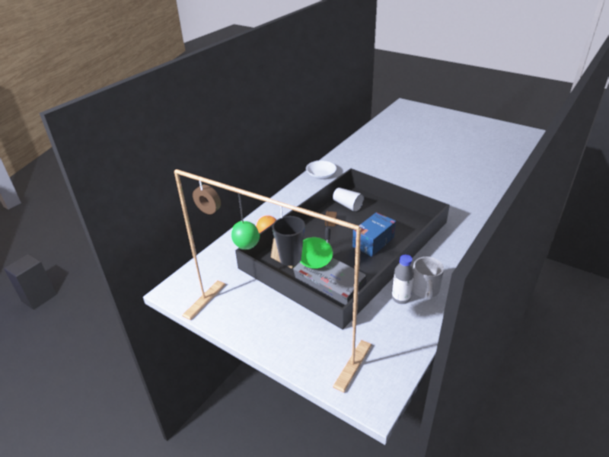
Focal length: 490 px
how far away is the box at (332, 279) from the camera in this shot
Use feet. Round it. Spell it out.
five feet

How far does the bottle at (403, 281) lie from the point of view of this shot? Use feet. Round it. Spell it out.
four feet

does the camera sit more than 4 feet from the bowl at (321, 169)
Answer yes or no.
yes

Estimate the camera's range to the spot at (386, 249). Use feet. Round it. Spell it out.
five feet

Which is the closer of the two, the spot at (605, 417) or the spot at (385, 255)?
the spot at (385, 255)

Tell me the distance between the box at (332, 279) and the bowl at (321, 169). Use feet. Round it. Spell it out.
two feet

the camera and the spot at (337, 180) more than 12 feet apart? Answer yes or no.
no

